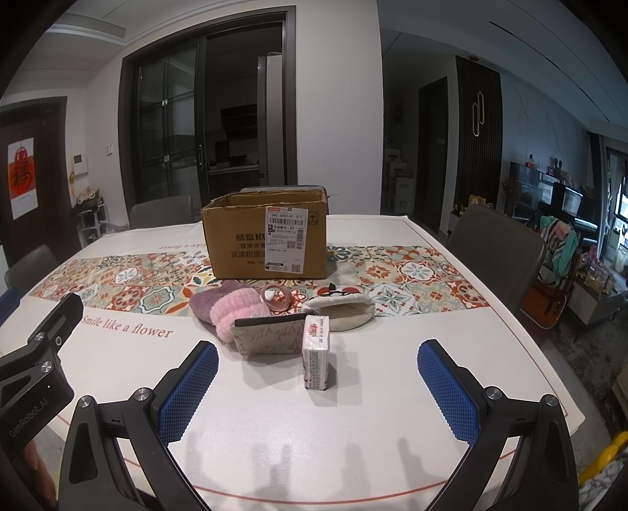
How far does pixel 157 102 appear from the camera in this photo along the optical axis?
51.58 inches

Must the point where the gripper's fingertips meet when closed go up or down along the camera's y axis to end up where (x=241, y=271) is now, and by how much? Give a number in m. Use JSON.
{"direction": "up", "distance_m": 0.035}

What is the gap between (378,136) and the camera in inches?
56.56

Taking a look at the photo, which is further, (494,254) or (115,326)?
(494,254)

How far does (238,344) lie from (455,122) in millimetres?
2974

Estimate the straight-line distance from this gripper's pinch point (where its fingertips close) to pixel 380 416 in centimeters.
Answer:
16.3

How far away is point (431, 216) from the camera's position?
9.899 feet

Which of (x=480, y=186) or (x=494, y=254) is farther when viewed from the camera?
(x=480, y=186)

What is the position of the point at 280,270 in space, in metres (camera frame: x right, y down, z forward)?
(-0.071, -0.001, 0.462)

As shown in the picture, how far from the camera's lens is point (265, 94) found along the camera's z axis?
148.0cm

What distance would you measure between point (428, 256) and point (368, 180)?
1.182 metres

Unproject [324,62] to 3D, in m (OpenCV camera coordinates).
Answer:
(0.044, -1.397, 1.176)

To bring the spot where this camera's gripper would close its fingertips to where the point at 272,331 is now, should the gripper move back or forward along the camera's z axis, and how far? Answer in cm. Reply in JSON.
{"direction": "forward", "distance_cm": 13.7}

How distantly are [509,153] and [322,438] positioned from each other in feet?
11.016

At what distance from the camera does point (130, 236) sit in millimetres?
807

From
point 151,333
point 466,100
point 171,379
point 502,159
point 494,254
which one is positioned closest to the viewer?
point 171,379

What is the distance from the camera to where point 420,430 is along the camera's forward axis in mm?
197

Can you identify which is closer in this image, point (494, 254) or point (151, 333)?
point (151, 333)

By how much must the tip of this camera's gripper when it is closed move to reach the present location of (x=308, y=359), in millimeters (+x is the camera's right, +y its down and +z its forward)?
(-10, 50, 98)

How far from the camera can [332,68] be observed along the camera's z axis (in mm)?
1203

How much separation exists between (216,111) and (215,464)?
4.165m

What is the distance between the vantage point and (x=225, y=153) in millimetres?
3406

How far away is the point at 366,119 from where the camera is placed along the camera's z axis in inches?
54.32

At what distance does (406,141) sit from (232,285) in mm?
3942

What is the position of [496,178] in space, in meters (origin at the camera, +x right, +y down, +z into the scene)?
(2.154, -1.112, 2.164)

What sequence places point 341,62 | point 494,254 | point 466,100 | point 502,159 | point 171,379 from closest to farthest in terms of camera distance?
point 171,379
point 494,254
point 341,62
point 466,100
point 502,159

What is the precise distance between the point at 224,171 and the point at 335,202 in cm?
245.0
